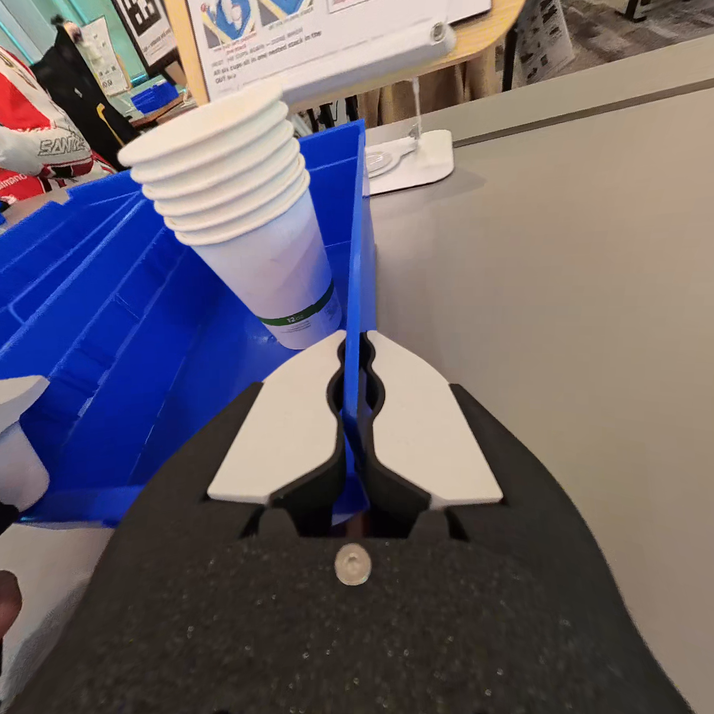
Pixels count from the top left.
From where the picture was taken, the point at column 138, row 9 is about 913 mm away.
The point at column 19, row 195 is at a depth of 890 mm.
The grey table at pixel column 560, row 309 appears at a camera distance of 212 mm.
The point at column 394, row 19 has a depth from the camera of 268 mm.
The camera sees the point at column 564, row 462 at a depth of 155 mm.
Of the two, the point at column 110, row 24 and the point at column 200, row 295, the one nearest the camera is the point at column 200, row 295.
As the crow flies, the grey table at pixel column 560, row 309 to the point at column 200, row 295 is 325 mm.
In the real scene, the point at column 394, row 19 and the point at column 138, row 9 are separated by 1216 mm, point to point.
